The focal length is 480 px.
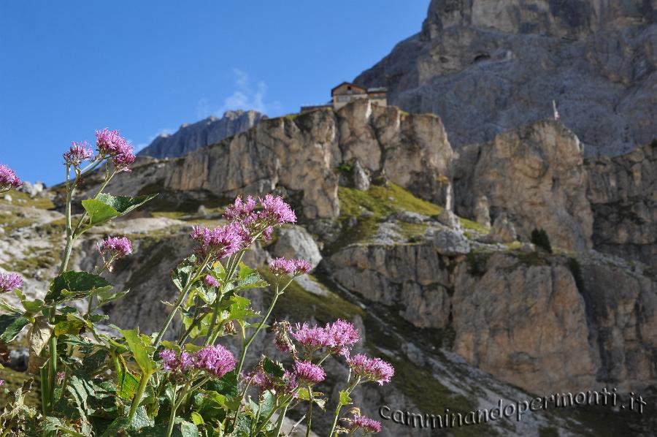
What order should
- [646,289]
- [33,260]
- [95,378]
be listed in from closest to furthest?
[95,378]
[33,260]
[646,289]

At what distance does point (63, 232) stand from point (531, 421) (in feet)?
234

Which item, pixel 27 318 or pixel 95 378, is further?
pixel 95 378

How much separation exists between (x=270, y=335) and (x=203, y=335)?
53.1 metres

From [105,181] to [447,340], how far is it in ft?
251

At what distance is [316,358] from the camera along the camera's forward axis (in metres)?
4.70

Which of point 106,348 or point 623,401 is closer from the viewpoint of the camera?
point 106,348

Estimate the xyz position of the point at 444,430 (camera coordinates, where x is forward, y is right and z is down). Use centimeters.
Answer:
(5116, 1229, 2253)

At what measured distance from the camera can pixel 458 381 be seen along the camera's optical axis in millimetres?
63250

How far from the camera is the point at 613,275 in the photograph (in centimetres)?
7800

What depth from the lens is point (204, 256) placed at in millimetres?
4270

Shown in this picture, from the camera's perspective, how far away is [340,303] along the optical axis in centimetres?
7125

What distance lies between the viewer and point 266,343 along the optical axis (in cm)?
5622

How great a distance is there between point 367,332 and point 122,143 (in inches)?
2566

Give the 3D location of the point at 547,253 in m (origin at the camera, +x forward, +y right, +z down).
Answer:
(79.88, 36.27, 5.75)

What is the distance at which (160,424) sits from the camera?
3684mm

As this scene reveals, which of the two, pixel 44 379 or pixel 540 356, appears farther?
pixel 540 356

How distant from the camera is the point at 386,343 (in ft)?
217

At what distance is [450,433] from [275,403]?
52346mm

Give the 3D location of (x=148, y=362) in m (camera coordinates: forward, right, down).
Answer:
(3.15, -1.18, 0.94)

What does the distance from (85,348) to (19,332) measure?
2.34 ft

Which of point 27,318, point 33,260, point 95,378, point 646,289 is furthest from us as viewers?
point 646,289

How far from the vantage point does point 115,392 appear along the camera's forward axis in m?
3.88
